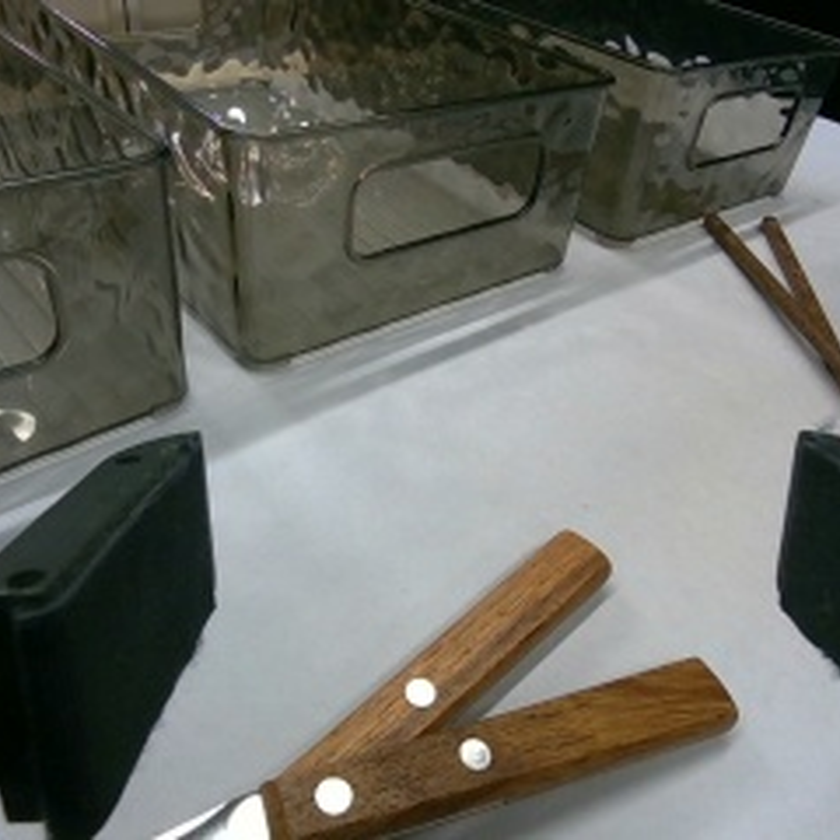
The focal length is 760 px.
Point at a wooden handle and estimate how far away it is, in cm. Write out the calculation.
Position in the image: (526, 603)
Edge pixels: (430, 647), (474, 697)
Size in pixels = sqrt((474 - 430)**2 + (697 - 647)**2) = 67 px
Real size ~ 1.4 cm
Depth = focal length * real size / size in pixels = 760 * 1.4 / 67 = 15.9 cm
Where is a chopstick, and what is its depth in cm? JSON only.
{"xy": [810, 323], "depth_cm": 29.7}
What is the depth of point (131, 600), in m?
0.07
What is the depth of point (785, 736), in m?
0.16
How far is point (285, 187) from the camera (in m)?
0.21
